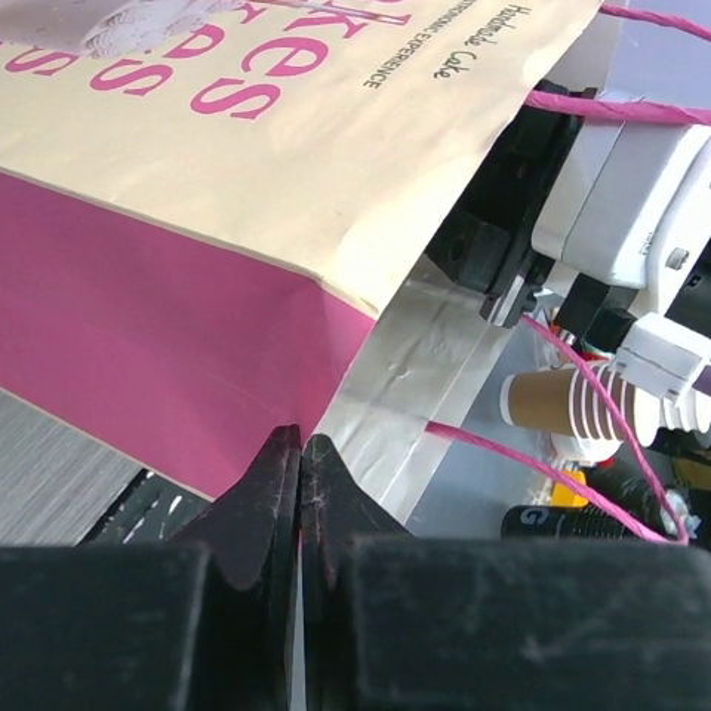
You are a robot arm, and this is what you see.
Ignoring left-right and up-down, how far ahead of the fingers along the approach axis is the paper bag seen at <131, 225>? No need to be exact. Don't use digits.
Two centimetres
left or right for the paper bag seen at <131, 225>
Left
